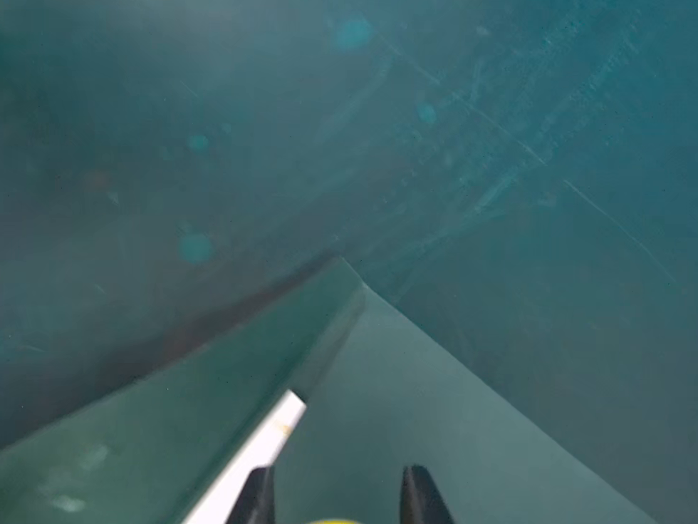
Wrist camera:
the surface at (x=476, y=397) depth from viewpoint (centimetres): 17.0
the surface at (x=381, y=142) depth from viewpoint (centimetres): 21.0
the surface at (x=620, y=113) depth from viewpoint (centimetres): 21.3
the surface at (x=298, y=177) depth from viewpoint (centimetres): 20.4
